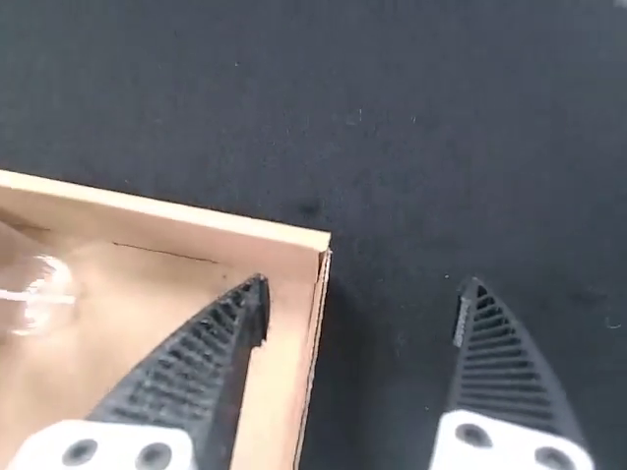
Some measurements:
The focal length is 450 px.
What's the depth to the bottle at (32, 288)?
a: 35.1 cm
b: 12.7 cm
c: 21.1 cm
c: 21.1 cm
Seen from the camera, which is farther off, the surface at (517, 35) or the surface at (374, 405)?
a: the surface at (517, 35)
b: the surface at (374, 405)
a: the surface at (517, 35)
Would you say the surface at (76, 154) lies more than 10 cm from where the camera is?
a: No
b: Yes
b: Yes
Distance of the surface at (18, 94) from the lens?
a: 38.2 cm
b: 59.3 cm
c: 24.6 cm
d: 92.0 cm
c: 24.6 cm
